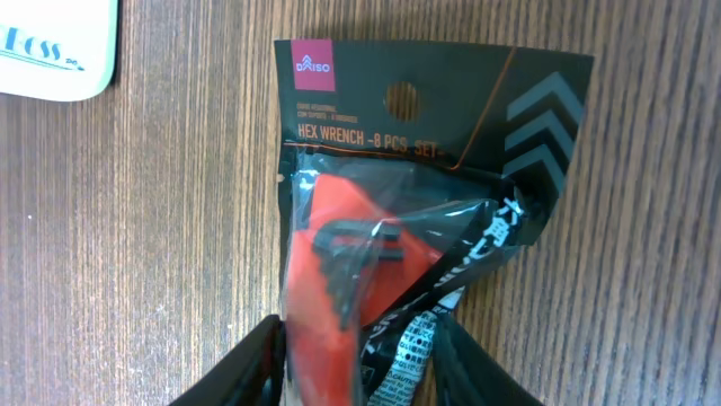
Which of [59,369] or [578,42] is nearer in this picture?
[578,42]

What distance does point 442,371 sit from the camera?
83 millimetres

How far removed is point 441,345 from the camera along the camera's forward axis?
8.3 cm

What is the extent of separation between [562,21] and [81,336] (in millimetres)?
223

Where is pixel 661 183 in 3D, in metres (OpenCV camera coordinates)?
(0.067, -0.005, 0.080)

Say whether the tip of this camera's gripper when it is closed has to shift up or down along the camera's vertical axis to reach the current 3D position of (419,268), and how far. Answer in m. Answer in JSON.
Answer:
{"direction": "up", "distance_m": 0.019}

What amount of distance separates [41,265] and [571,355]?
9.01 inches

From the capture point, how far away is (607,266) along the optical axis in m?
0.085

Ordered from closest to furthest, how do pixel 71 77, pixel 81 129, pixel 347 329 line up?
1. pixel 347 329
2. pixel 71 77
3. pixel 81 129

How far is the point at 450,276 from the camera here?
0.082m

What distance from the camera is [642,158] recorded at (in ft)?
0.268

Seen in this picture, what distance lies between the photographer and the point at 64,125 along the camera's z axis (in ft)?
0.536

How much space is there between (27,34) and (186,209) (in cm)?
7.6

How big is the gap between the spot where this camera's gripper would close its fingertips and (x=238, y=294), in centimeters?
5.5

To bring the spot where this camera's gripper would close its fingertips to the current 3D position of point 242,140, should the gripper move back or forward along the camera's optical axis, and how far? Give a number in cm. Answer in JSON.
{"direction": "forward", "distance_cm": 3.0}

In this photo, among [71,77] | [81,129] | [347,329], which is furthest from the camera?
[81,129]

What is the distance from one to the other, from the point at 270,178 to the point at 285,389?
6.4 cm

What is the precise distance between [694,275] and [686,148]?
0.091 feet

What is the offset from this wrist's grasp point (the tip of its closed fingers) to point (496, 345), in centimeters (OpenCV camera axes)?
(3.7, 0.4, 0.1)

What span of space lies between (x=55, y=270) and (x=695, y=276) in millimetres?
240

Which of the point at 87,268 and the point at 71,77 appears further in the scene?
the point at 87,268

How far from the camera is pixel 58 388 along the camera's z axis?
0.180m

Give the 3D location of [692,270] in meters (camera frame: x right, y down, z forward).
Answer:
(0.072, 0.014, 0.079)

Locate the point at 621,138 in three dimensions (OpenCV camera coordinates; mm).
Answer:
(60, -15, 83)

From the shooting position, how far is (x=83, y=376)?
0.170m

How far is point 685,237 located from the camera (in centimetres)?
7.9

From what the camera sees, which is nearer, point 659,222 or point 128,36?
point 659,222
